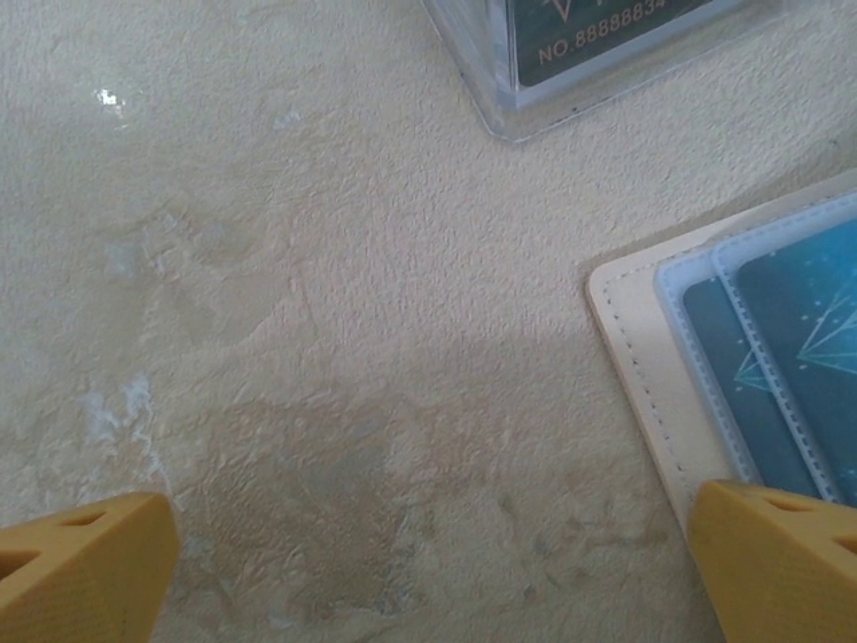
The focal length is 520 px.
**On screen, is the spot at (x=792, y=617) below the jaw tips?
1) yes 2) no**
1

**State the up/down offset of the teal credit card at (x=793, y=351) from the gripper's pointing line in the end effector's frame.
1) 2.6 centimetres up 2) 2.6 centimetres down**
1

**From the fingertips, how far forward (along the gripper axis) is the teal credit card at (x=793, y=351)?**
1.2 centimetres.

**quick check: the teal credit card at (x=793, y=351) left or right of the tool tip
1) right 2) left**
1

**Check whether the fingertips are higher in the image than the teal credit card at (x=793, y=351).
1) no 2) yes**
1

